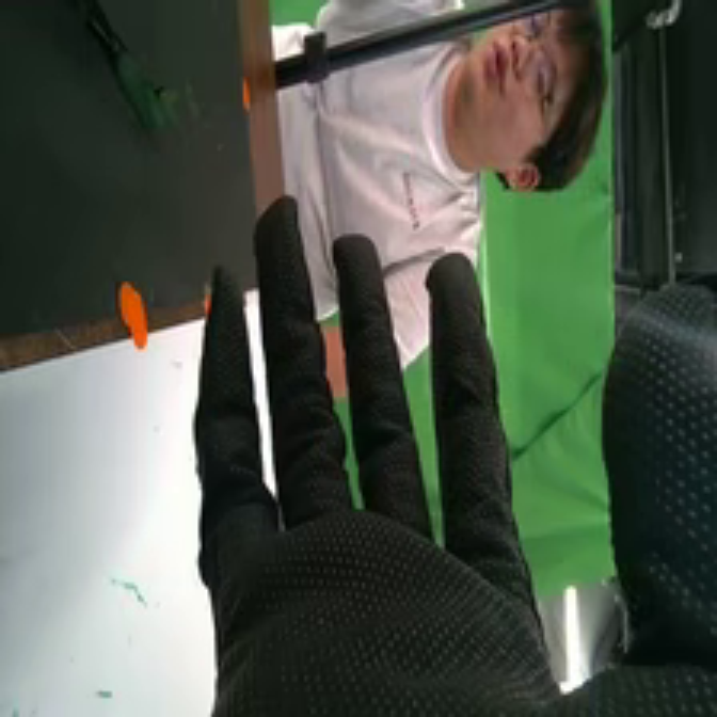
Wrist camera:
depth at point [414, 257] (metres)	0.73
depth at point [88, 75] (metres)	0.17
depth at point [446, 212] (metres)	0.72
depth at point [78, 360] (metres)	0.16
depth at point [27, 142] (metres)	0.14
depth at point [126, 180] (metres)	0.19
